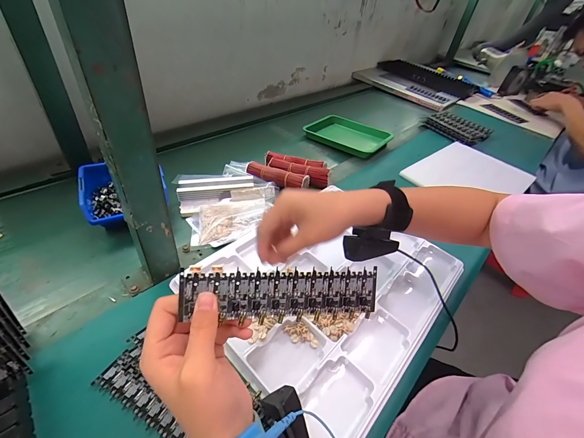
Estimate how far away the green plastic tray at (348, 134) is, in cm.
79.8
